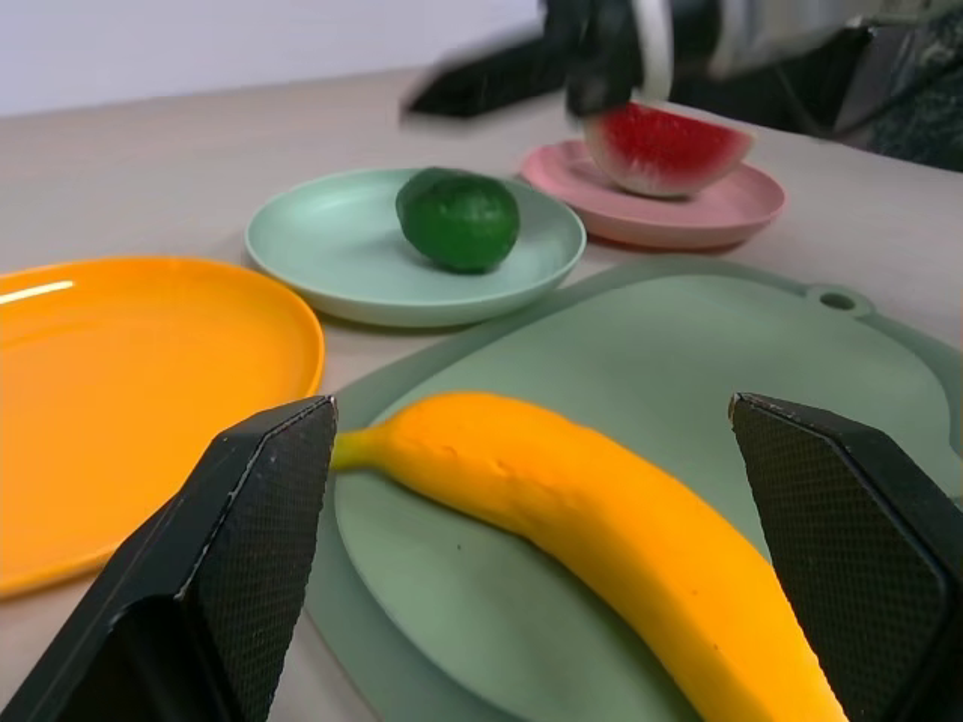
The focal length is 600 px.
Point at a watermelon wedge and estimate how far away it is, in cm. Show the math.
Location: (659, 154)
Endpoints: (585, 135), (728, 171)
Apparent size = sqrt((728 - 585)^2 + (171 - 135)^2) = 147 px
Actual size ≈ 10.9 cm
Distance from the camera = focal length * actual size / apparent size = 600 * 10.9 / 147 = 44.5 cm
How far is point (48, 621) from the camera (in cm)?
16.5
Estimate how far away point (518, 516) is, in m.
0.169
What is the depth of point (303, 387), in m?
0.229
